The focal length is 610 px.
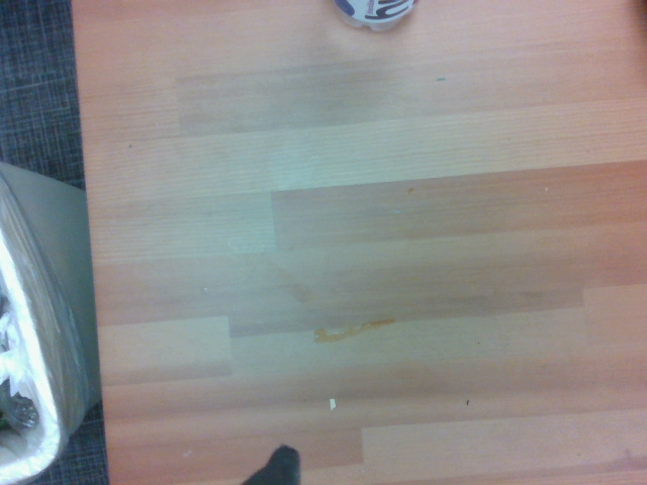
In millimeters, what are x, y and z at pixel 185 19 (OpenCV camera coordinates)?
(-107, -167, 474)

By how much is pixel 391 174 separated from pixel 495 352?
0.505 ft

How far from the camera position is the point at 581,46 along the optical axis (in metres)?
0.468

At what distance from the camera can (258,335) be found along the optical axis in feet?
1.511

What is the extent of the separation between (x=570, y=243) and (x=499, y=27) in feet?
0.563

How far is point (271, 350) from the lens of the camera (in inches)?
18.11

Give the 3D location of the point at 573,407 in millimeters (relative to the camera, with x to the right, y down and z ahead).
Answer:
(184, 126, 457)

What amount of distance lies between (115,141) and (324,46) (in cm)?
17.4

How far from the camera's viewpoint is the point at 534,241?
1.514 ft

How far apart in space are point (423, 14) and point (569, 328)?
261 millimetres

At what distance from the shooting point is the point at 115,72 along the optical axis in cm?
47.3

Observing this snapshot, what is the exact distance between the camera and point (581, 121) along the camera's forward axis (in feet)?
1.529

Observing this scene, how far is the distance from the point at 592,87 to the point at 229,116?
0.275 metres

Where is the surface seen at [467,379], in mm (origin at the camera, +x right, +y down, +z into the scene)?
(106, 106, 457)

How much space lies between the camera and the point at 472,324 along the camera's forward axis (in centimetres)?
45.9

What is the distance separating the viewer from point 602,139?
18.31 inches

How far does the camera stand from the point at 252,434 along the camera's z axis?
18.05 inches

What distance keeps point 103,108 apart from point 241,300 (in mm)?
181
